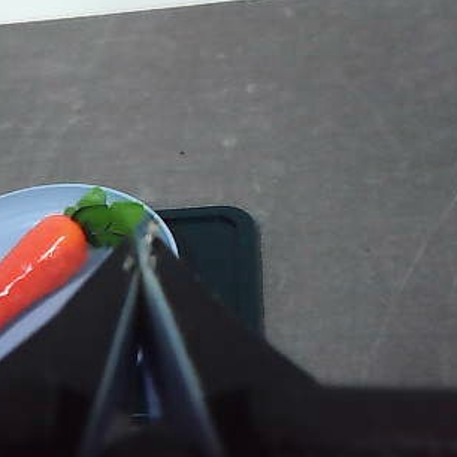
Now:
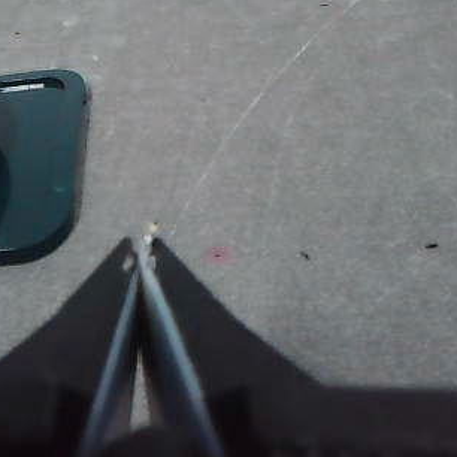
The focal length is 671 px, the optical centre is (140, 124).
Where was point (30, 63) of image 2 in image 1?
[199, 190]
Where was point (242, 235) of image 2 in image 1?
hidden
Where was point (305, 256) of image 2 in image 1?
out of view
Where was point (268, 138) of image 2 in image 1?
[435, 301]
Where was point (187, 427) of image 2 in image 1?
on the gripper
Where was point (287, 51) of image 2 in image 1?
[445, 194]
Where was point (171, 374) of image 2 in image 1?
on the gripper
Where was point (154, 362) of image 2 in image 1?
on the gripper
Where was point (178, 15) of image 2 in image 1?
[332, 140]
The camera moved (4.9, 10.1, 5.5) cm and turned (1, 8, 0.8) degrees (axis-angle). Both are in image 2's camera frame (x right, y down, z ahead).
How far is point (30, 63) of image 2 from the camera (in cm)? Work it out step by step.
In image 1: (199, 190)
Lens distortion: small
With the camera's turn undone = (199, 190) rotated by (-1, -8, -0.8) degrees = (106, 202)
Parallax in y = 202 - 63 = 139 px
Pixels from centre = 202 - 124 = 78 px
Depth = (focal length * move down - pixels from centre * move ahead) / parallax = (671 * 10.1 - 78 * 5.5) / 139 = (6777.1 - 429) / 139 = 6348.1 / 139 = 45.7 cm
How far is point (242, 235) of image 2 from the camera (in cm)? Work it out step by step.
In image 1: hidden, so can't triangulate
Depth: about 30.0 cm
